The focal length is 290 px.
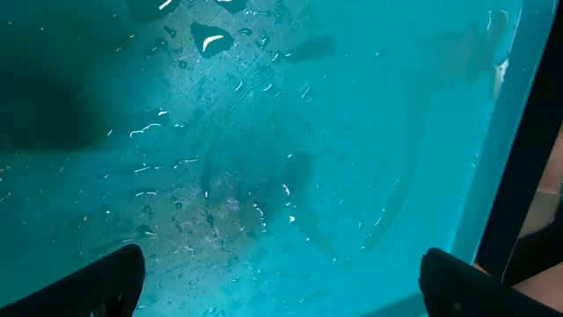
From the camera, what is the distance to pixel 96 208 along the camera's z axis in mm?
127

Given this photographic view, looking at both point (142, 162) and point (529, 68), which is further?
point (529, 68)

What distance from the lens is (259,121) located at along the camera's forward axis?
14.7 cm

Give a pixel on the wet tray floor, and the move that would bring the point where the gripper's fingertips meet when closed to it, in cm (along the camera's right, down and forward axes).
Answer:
[353, 132], offset (4.4, -5.0, 8.0)

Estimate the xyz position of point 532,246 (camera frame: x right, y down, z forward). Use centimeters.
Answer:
(29.1, 10.1, 32.9)

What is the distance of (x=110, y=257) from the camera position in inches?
3.14

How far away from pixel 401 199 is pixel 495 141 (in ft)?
0.317

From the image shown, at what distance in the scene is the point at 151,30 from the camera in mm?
114

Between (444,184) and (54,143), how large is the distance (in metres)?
0.255

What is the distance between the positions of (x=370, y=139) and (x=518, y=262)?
9.79 inches

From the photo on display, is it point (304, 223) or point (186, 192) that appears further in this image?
point (304, 223)

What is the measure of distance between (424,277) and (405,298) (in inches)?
8.13

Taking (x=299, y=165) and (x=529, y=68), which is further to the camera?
(x=529, y=68)

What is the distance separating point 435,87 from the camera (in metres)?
0.192

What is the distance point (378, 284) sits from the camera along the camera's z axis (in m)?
0.241

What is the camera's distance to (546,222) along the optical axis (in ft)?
1.155

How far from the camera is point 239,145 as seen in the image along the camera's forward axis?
0.147 metres

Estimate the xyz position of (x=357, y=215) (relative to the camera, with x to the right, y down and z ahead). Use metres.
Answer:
(0.053, 0.039, 0.201)
